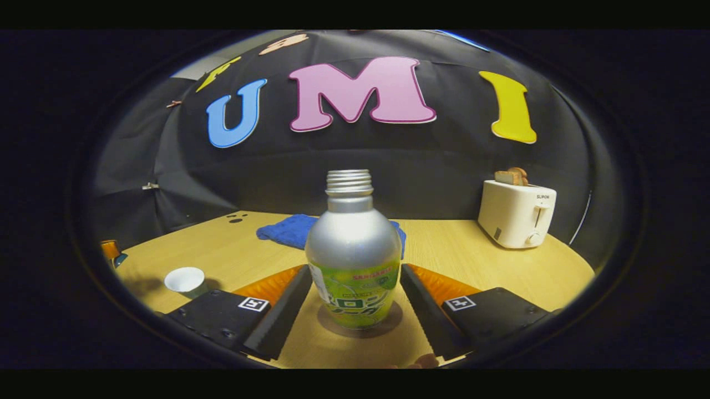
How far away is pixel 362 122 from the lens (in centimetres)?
33.6

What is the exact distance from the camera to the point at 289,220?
16.47 inches

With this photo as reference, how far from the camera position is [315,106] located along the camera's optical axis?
1.059ft

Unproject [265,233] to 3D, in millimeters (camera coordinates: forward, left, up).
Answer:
(351, 210, -55)

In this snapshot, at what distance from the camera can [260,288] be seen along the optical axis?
9.2 cm

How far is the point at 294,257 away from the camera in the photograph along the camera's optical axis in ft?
0.94

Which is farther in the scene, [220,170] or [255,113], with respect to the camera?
[220,170]

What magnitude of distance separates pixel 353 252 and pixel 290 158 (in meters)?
0.42

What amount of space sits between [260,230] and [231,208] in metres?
0.39

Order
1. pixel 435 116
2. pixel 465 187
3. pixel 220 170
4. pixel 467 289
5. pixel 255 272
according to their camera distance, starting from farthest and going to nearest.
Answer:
pixel 220 170 > pixel 465 187 > pixel 435 116 > pixel 255 272 > pixel 467 289

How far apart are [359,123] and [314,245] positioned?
0.35 meters

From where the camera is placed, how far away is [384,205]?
17.89 inches

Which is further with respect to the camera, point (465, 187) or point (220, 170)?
point (220, 170)

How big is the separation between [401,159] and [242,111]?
0.53 meters

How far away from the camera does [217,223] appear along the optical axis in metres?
0.48

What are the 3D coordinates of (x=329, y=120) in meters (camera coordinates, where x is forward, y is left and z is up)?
(0.345, 0.064, 0.256)

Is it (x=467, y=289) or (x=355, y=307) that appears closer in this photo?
(x=467, y=289)

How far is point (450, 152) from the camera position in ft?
1.09

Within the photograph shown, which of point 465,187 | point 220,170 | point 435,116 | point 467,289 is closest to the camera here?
point 467,289

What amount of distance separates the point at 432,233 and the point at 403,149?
233mm

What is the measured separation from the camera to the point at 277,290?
94mm

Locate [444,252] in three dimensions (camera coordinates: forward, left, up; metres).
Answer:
(0.278, -0.170, -0.086)

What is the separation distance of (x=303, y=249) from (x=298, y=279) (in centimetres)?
20.8
